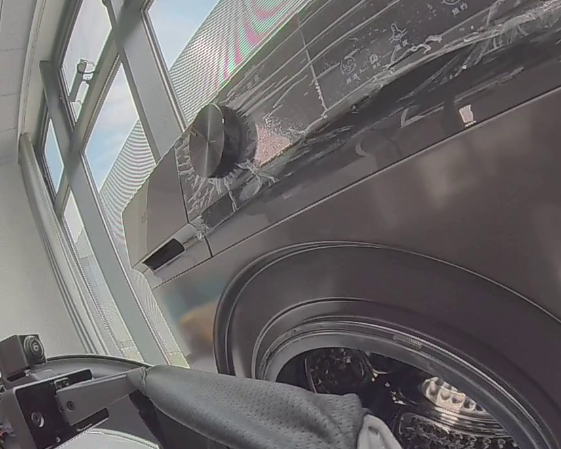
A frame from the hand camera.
Question: Can you measure the surface at (331, 210) to the surface at (376, 254) in m? Round it.
Answer: around 0.04m

Question: Which would the camera see as farther away: the surface at (85, 259) or the surface at (331, 210)?
Answer: the surface at (85, 259)

Question: How far is the surface at (376, 254) beyond the surface at (550, 159) as seen from the camera in m? Round it.
Answer: around 0.09m

Question: Which one's nearer, the surface at (510, 165) or the surface at (504, 9)?
Answer: the surface at (504, 9)

Question: Please report the distance between the lens and the surface at (472, 167). Use m. Round it.
Answer: around 0.15m

Question: Tell me the distance between the surface at (85, 259) and the surface at (510, 165). Use m. Round it.
Answer: around 3.79m

